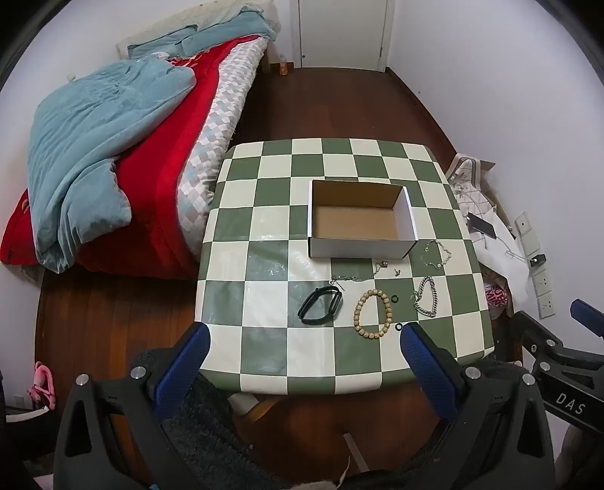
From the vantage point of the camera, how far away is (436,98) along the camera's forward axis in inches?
41.71

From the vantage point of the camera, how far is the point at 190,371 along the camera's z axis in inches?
3.27

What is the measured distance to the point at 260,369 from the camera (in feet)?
1.037

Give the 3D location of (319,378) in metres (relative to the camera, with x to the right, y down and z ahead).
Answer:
(0.023, 0.182, 0.310)

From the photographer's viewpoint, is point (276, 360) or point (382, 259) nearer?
point (276, 360)

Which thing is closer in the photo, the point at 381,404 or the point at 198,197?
the point at 198,197

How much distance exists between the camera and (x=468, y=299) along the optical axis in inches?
13.79

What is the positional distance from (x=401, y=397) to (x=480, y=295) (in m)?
0.484

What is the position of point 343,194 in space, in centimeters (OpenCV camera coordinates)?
(7.1, -11.1, 40.5)

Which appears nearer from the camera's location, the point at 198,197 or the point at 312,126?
the point at 198,197

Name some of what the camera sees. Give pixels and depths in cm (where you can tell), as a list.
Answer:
- thin silver bracelet [436,254]
- wooden bead bracelet [373,314]
- green-and-cream checkered tabletop [264,196]: 45.1 cm
- black band [321,304]
- chunky silver chain [426,296]
- open cardboard box [361,243]: 34.1 cm

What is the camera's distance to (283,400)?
0.638 m

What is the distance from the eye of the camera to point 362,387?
1.002 ft

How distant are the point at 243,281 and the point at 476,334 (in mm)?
436

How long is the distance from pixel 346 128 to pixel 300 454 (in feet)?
5.143

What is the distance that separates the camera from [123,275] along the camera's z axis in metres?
0.840

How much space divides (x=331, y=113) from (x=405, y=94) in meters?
0.814

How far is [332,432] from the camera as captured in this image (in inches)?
23.01
